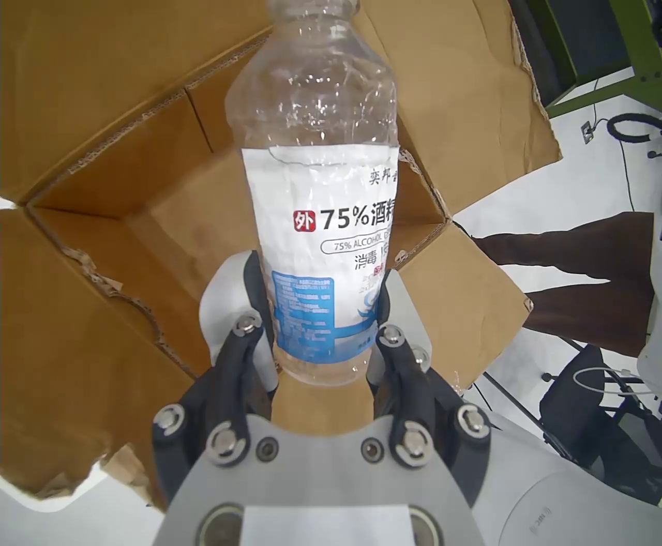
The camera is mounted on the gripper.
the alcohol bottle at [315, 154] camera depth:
7.6 cm
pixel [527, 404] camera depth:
151.1 cm
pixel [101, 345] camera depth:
16.0 cm
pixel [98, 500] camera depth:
35.3 cm
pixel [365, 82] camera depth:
7.5 cm
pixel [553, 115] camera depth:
58.6 cm
